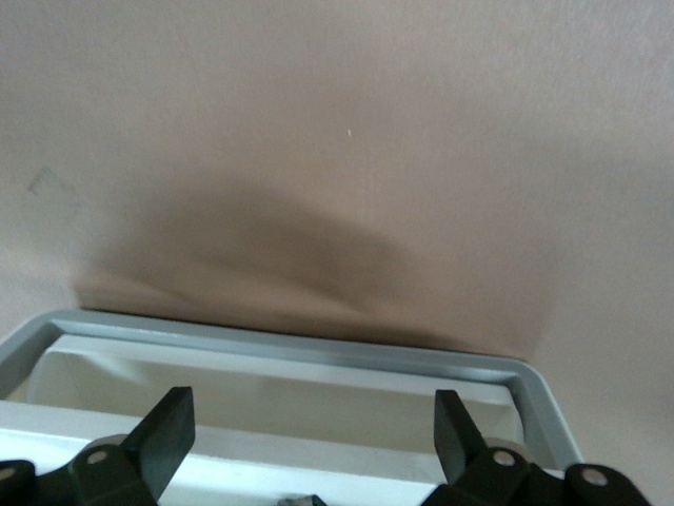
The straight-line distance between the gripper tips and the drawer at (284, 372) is 2.1 inches.
